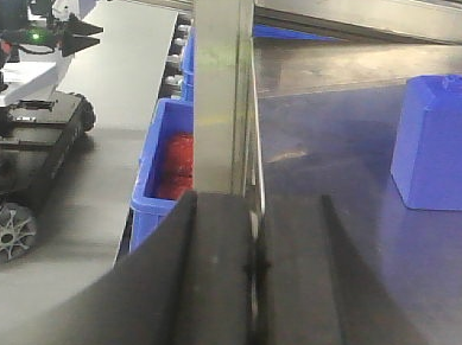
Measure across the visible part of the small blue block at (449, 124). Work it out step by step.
Actual size ≈ 8.2 cm
Edges: (433, 208), (459, 76)
Size in the image = √((459 - 433)² + (208 - 76)²) = 135 px
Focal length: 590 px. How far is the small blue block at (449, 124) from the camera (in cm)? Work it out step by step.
Distance = focal length · actual size / size in the image = 590 · 8.2 / 135 = 35.8 cm
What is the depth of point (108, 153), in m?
1.735
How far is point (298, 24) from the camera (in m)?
0.658
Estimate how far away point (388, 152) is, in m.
0.428
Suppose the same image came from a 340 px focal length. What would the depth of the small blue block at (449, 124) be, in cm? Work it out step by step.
Distance = focal length · actual size / size in the image = 340 · 8.2 / 135 = 20.7 cm
